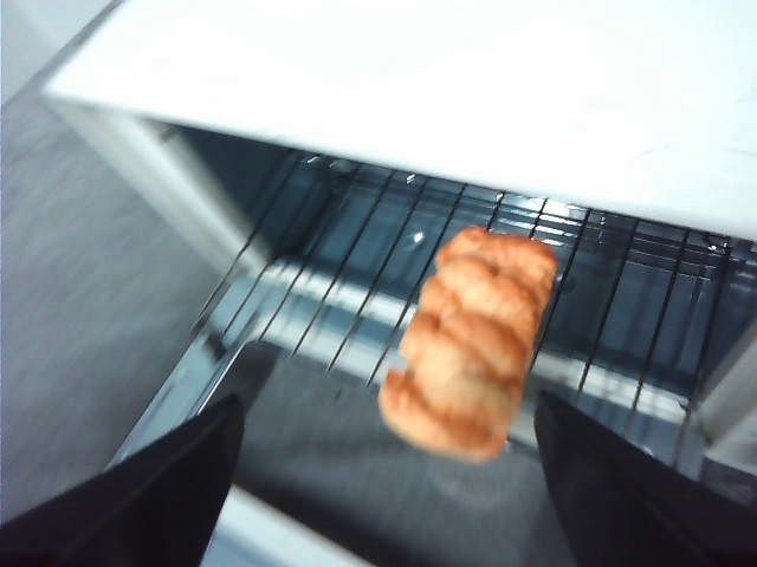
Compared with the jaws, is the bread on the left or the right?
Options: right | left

right

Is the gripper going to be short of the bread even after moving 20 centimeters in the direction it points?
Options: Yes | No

No

